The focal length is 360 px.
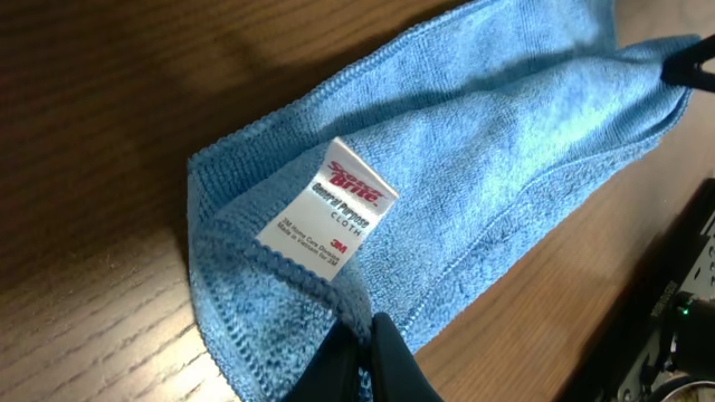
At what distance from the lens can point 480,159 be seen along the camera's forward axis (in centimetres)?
16.6

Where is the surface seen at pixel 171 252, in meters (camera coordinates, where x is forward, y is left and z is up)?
(0.117, 0.061, -0.017)

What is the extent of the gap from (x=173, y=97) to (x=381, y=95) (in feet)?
0.249

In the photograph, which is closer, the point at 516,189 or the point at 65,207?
the point at 65,207

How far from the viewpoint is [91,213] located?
0.104m

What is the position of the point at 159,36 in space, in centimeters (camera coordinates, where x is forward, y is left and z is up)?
(10.8, 6.1, 5.0)

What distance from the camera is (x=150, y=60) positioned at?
0.108m

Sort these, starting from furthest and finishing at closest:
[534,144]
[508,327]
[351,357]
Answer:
[508,327]
[534,144]
[351,357]

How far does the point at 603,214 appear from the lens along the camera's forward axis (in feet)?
0.906

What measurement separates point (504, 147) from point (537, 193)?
46mm

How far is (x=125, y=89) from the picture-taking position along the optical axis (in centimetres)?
10.5

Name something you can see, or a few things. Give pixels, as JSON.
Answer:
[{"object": "white tag", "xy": [330, 212]}]

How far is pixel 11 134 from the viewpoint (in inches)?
3.68

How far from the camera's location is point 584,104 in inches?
8.01

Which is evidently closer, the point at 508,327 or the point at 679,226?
the point at 508,327

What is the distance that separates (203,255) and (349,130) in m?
0.068

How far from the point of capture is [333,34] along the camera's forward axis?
13.9 centimetres

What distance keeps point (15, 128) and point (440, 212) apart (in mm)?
143
